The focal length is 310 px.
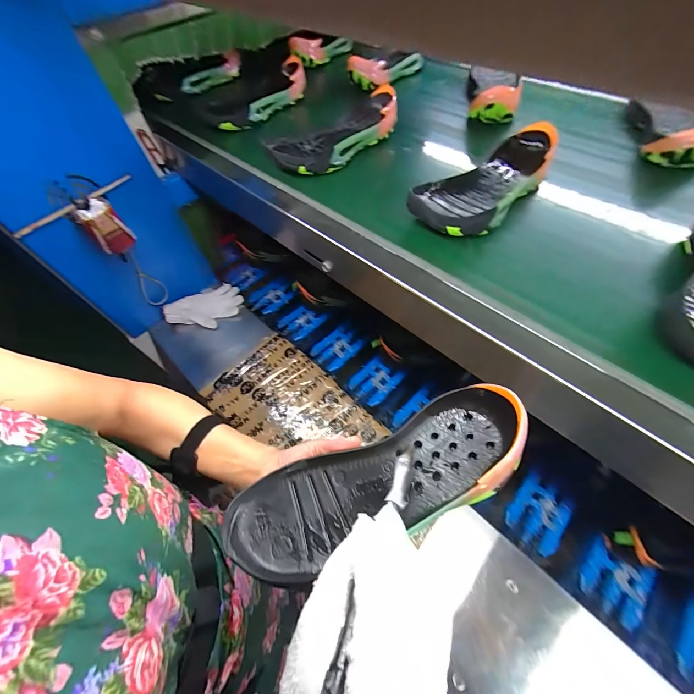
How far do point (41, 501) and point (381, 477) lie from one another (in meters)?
0.237

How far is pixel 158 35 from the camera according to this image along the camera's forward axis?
57.6 centimetres

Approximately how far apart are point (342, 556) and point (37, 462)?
0.193 metres

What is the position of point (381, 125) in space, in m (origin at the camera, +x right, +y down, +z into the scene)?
(0.063, -0.399, 0.550)

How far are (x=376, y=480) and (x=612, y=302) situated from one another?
34.4 cm

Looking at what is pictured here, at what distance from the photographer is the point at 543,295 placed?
370 millimetres

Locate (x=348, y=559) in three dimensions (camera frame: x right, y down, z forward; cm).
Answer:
(0.1, 14.0, 20.2)

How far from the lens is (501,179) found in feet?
1.490

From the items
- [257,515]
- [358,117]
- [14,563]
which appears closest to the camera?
[14,563]

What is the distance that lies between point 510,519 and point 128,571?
61.8cm

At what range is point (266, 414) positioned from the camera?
694mm

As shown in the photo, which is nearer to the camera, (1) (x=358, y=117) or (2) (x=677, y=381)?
(2) (x=677, y=381)

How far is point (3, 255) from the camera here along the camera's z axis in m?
0.673

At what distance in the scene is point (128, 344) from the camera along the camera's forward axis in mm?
839

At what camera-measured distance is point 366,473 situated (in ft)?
0.968

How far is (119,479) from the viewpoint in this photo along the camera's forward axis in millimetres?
223

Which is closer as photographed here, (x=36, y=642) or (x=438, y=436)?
(x=36, y=642)

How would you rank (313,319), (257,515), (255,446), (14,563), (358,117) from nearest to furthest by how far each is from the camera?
(14,563), (257,515), (255,446), (358,117), (313,319)

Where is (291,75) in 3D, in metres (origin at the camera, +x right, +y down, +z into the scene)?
(-0.124, -0.601, 0.676)

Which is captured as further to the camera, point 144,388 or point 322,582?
point 144,388

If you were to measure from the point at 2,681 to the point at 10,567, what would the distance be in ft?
0.142

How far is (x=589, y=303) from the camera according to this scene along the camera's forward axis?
1.185ft

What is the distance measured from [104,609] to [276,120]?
0.809m
